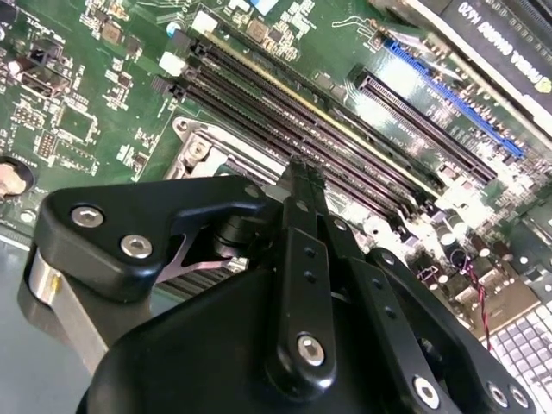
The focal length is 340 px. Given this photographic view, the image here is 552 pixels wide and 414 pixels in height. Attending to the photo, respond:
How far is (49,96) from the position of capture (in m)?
0.15

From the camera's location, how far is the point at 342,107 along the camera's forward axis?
165 millimetres

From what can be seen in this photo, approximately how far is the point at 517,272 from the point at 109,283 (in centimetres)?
22.6

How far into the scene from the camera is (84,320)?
66mm

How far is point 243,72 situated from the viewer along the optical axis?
153mm

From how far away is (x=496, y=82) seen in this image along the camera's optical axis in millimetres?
92

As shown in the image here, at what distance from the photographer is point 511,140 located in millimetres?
162

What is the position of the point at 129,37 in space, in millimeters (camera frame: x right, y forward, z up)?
(-63, 149, 74)

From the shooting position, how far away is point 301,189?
13.3cm

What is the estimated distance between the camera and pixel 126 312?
0.228 ft

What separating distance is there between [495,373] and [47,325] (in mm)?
108

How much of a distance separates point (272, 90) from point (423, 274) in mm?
145

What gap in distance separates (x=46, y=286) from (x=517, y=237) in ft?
0.77

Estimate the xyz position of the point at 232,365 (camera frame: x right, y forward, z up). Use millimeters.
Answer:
(-7, 61, -28)

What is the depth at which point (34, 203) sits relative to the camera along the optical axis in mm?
198

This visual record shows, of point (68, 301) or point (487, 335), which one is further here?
point (487, 335)

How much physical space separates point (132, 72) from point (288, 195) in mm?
96

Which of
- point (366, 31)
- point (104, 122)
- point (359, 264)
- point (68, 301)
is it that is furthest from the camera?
point (104, 122)

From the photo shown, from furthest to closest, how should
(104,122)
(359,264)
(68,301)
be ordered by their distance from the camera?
(104,122) > (359,264) > (68,301)

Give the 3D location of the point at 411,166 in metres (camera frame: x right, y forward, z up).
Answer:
(0.069, 0.172, 0.019)

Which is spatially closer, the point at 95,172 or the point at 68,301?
the point at 68,301

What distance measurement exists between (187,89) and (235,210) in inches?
3.12

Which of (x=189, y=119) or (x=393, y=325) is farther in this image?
(x=189, y=119)
